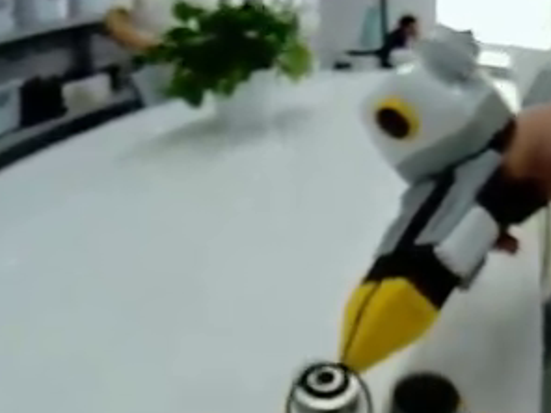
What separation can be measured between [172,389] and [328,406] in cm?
11.3

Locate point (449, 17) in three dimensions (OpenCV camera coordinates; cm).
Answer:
(208.3, -245.8, 425.0)

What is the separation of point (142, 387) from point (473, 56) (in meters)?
0.300

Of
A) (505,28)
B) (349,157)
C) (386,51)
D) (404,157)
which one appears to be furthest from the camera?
(505,28)

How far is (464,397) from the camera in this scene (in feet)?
0.681

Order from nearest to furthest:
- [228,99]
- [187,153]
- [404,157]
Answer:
[404,157]
[187,153]
[228,99]

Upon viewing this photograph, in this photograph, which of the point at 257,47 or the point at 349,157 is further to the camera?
the point at 257,47

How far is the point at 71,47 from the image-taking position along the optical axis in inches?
89.12

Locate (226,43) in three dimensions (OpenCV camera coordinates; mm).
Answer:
(-107, -329, 751)

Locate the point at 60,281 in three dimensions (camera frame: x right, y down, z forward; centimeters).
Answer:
(-24.3, 7.6, 39.0)

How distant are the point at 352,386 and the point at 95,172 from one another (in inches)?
26.93

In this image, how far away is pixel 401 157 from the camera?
8.96 inches

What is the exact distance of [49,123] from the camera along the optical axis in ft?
6.092

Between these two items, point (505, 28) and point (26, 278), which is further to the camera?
point (505, 28)

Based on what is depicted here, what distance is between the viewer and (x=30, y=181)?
2.564ft

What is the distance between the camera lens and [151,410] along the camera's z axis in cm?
23.2

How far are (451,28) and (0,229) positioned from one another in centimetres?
68.7

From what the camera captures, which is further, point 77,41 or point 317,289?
point 77,41

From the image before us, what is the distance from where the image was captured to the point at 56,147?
104.0 centimetres

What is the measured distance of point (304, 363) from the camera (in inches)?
10.10

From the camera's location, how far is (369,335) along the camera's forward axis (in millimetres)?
166

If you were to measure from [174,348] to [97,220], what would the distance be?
30.7 cm

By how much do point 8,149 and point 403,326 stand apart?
8.248 feet
